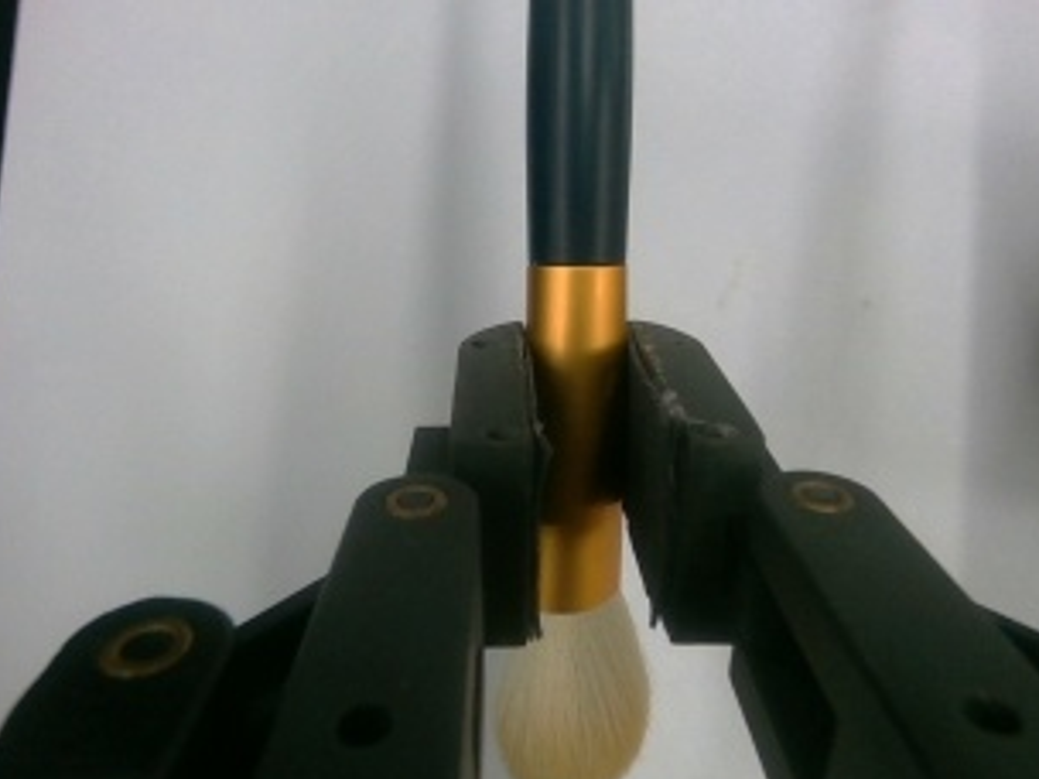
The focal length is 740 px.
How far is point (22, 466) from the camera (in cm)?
19.6
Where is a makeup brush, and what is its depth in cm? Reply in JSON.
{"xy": [575, 678], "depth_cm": 9.7}
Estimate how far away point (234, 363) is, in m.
0.194
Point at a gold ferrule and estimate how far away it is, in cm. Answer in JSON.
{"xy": [575, 292], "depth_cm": 8.8}
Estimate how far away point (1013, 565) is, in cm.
17.4
